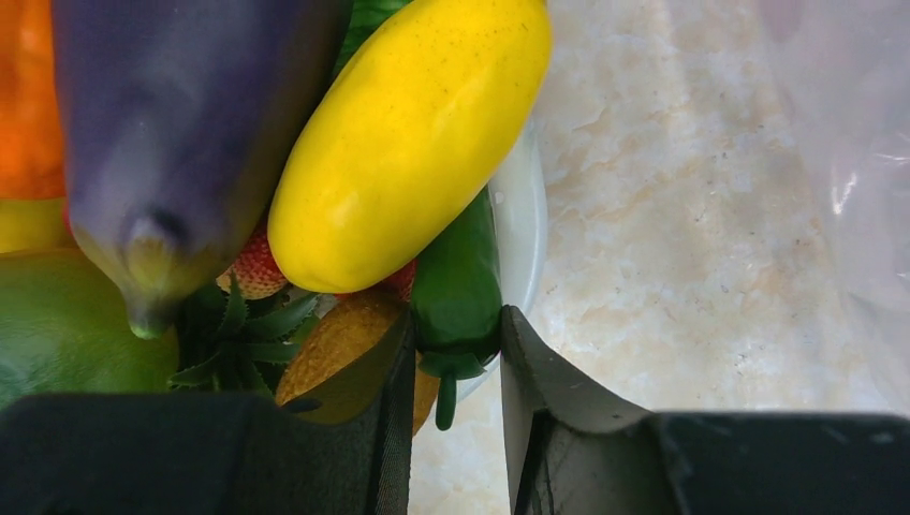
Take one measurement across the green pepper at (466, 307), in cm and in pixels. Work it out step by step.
Real size ~ 2.8 cm
Opposite edges: (413, 312), (501, 305)
Size in pixels = sqrt((501 - 413)**2 + (312 - 305)**2) = 88 px
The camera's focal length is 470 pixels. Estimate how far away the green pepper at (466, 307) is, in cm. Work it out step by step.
Distance from the camera = focal length * real size / size in pixels = 470 * 2.8 / 88 = 15.0 cm
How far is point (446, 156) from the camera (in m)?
0.130
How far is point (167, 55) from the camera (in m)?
0.112
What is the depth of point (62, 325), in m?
0.137
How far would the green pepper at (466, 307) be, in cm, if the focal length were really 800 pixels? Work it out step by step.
Distance from the camera = focal length * real size / size in pixels = 800 * 2.8 / 88 = 25.5 cm
